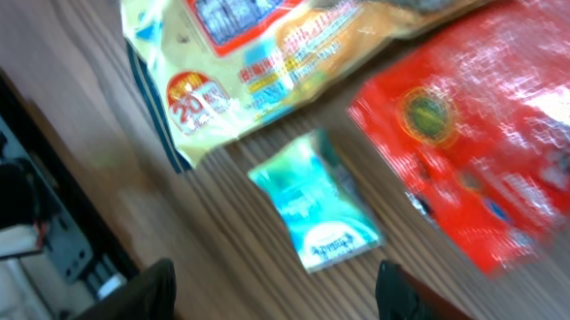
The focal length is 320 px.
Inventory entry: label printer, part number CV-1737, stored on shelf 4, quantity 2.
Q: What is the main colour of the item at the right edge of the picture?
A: It is mainly red.
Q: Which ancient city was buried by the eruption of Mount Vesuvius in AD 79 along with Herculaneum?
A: Pompeii
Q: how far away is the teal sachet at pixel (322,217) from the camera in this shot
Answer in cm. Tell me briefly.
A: The camera is separated from the teal sachet at pixel (322,217) by 17.8 cm.
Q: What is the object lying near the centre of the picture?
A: It is a small teal sachet.
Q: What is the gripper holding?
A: Nothing
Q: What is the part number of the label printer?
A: CV-1737
